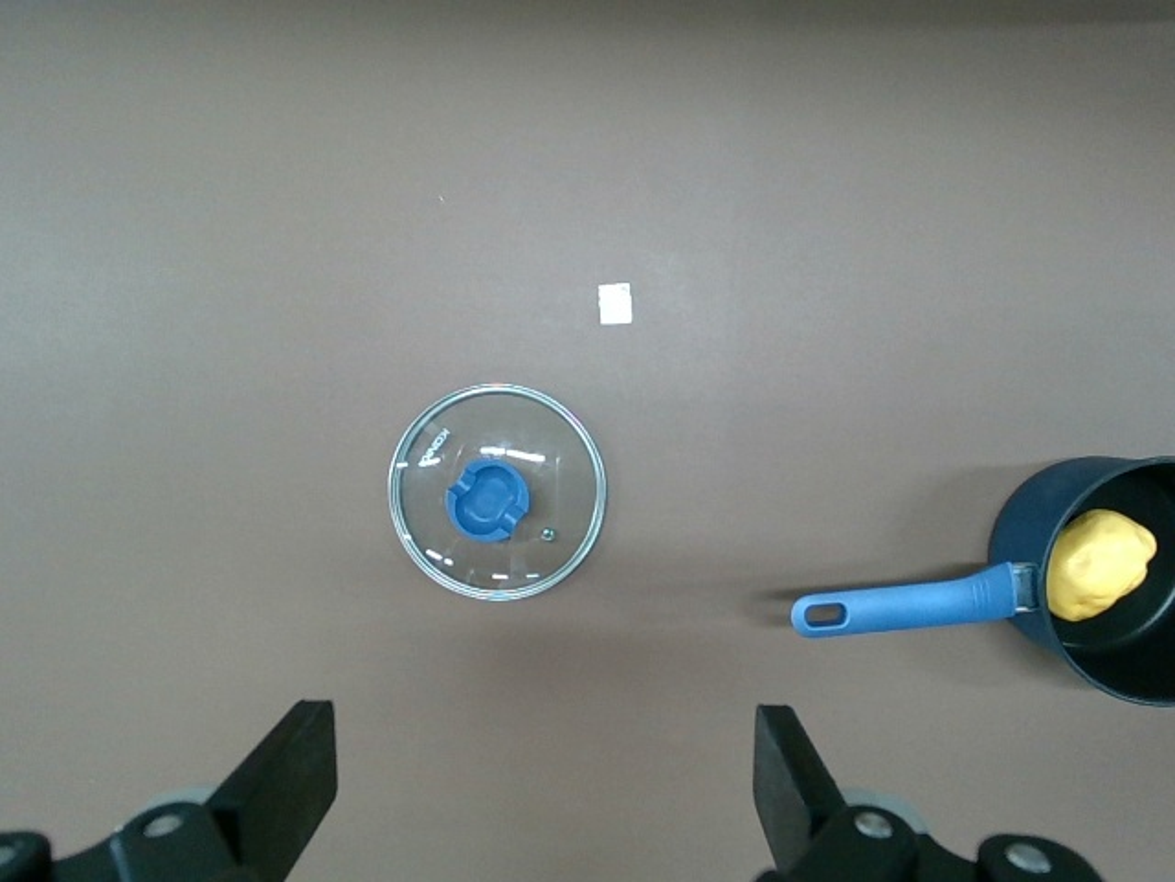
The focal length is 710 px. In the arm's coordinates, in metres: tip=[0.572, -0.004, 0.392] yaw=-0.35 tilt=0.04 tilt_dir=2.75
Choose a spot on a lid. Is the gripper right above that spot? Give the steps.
Lid: pixel (542, 533)
Spot straight below the gripper: (600, 484)
Gap right in the picture ~ -0.047 m
Gap up in the picture ~ -0.038 m
Picture right, in the arm's axes = (cos(yaw), sin(yaw)) = (cos(-0.35), sin(-0.35)) = (0.939, -0.343)
Picture up, in the arm's axes = (-sin(yaw), cos(yaw)) = (0.343, 0.939)
Move = gap right * picture right + gap up * picture up = -0.047 * (0.939, -0.343) + (-0.038) * (0.343, 0.939) = (-0.057, -0.020) m
Target = tip + move = (0.572, -0.004) + (-0.057, -0.020) = (0.515, -0.024) m
Distance to move = sqrt((-0.057)**2 + (-0.020)**2) = 0.060 m
Lined up (within 0.02 m)? 0.060 >= 0.02, so no
